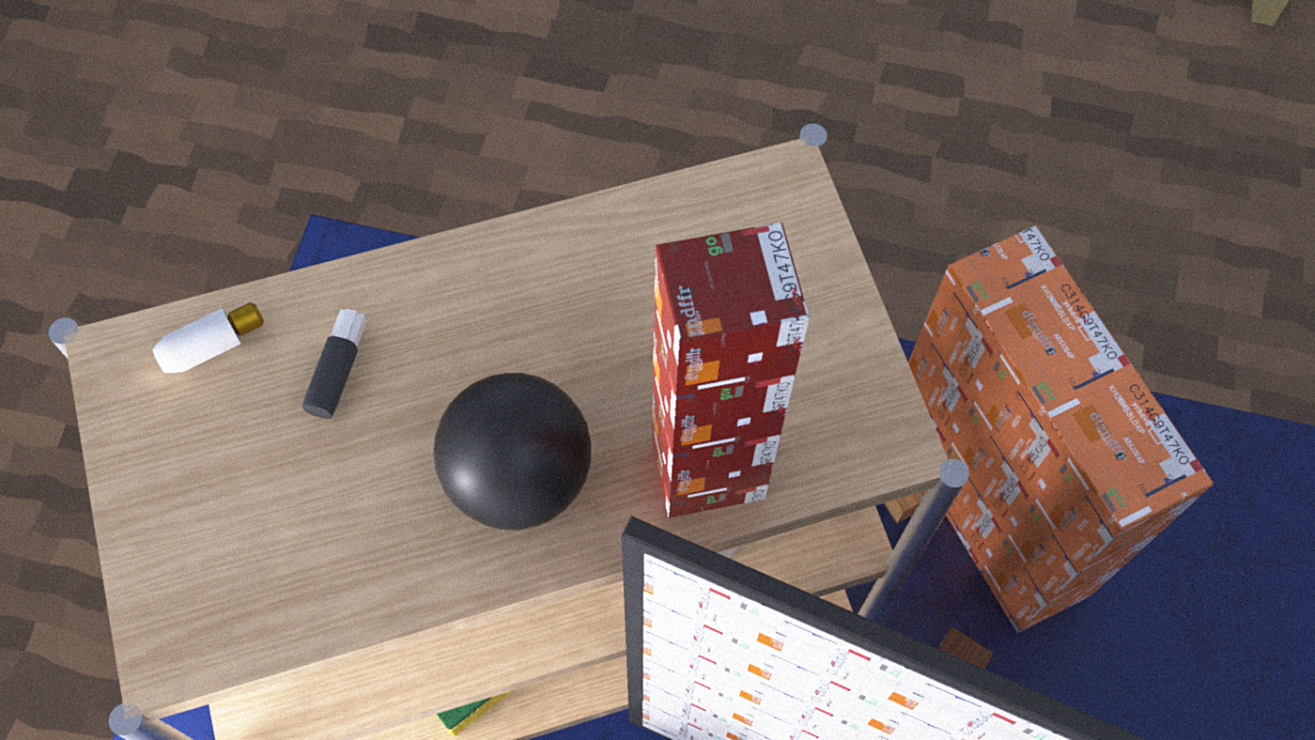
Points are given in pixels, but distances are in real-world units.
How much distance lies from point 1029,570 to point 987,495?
0.168ft

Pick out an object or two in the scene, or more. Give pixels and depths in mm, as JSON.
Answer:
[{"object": "box", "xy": [1044, 430], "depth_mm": 767}]

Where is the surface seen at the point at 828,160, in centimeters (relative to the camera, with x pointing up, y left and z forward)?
(30.8, -25.2, 211.6)

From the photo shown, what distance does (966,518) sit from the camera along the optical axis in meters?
0.932

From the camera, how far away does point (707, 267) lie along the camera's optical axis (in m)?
0.476

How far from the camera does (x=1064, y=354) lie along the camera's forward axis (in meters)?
0.771

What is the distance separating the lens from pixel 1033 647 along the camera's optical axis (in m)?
0.932

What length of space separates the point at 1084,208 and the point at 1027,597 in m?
1.311

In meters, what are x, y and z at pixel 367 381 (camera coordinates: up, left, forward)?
(-0.005, 0.133, 0.660)

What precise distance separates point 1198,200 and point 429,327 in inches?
66.76

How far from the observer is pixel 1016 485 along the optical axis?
83.3 centimetres

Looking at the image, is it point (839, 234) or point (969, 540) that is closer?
point (839, 234)

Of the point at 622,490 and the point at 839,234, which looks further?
the point at 839,234

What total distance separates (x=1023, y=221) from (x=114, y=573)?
167.1 centimetres

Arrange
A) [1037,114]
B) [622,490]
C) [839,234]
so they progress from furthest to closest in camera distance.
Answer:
1. [1037,114]
2. [839,234]
3. [622,490]

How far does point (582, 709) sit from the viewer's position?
0.898 m

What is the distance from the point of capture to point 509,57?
218.3cm

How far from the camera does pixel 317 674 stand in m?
0.755
